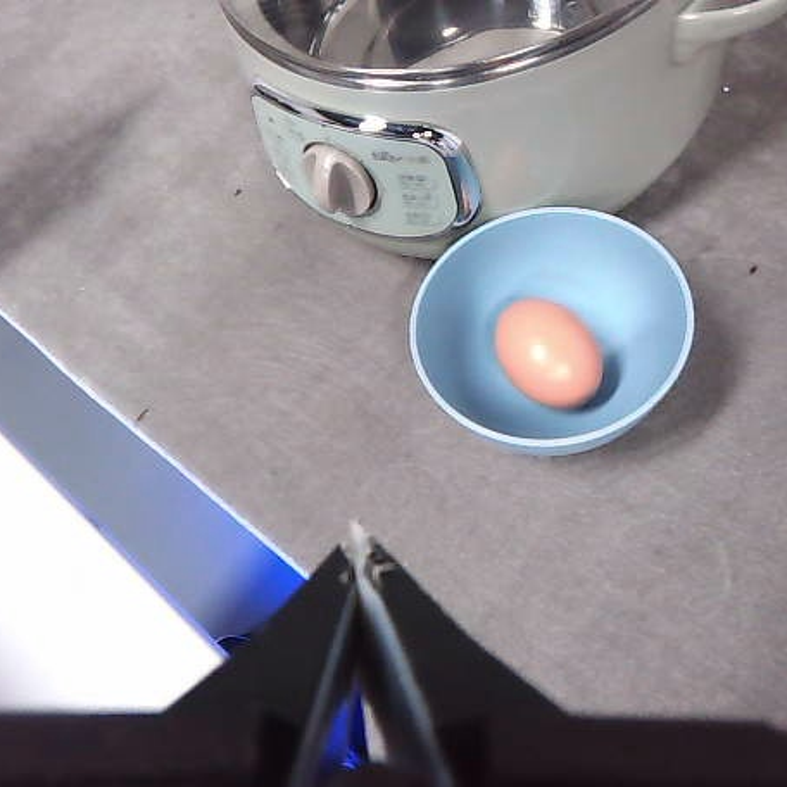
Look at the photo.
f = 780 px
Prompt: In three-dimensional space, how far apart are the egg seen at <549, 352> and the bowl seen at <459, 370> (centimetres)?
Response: roughly 4.5 cm

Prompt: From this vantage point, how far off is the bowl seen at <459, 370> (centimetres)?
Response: Somewhere near 37.4 cm.

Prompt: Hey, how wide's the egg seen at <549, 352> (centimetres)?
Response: It measures about 4.1 cm.

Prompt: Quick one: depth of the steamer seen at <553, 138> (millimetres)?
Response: That's 330 mm.

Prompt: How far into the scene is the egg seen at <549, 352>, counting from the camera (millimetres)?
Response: Depth: 350 mm.

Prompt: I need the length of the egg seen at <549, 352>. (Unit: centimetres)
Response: Roughly 5.8 cm at its longest.

